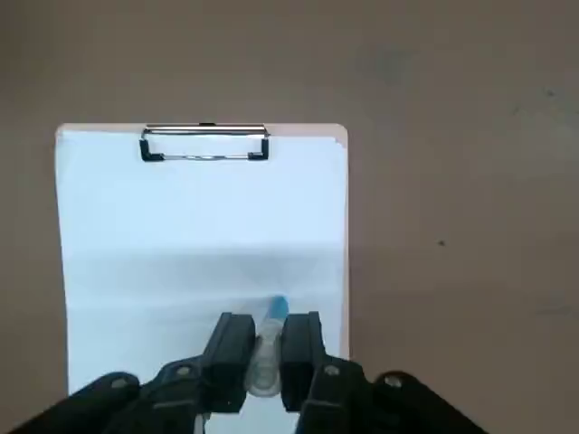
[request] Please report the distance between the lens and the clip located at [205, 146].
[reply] 26.9 cm.
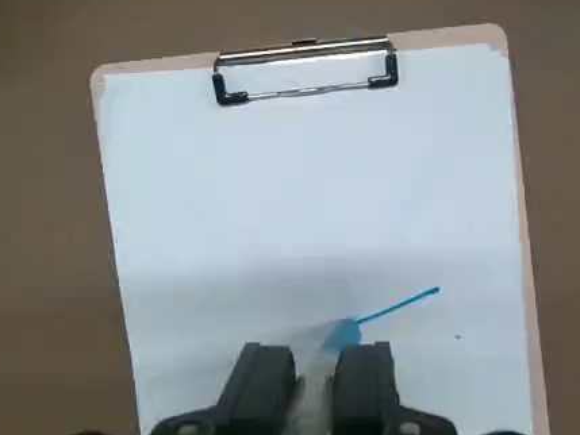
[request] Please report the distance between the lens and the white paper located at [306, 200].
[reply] 27.8 cm.
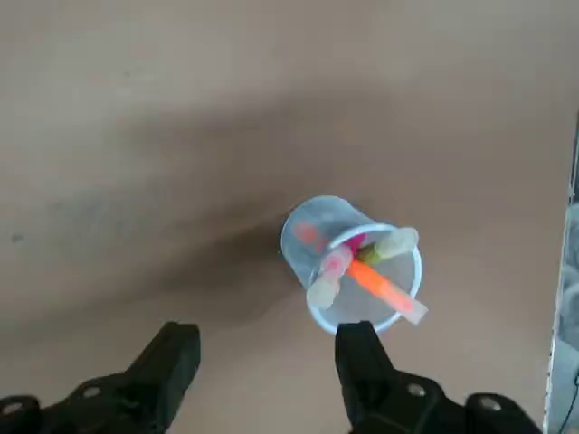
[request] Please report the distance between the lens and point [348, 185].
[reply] 32.9 cm.
